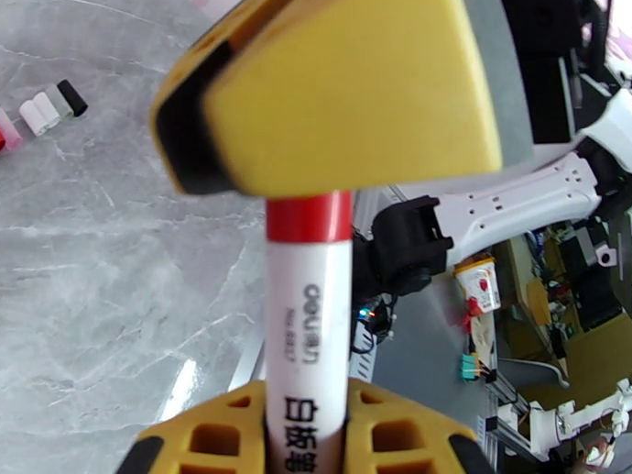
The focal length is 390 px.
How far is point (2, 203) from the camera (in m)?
0.213
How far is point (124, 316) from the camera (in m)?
0.257
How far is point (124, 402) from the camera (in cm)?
22.3
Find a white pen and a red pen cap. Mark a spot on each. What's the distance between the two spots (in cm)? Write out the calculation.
White pen: at (307, 329), depth ≈ 6.1 cm
Red pen cap: at (309, 217), depth ≈ 6.1 cm
Difference in the image plane ≈ 1.8 cm
Depth difference = 6.1 − 6.1 = 0.0 cm
Straight-line distance = √(difference in the image plane² + depth difference²) = √(1.8² + 0.0²) = 1.8 cm
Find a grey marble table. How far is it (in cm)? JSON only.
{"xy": [87, 283], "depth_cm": 24.6}
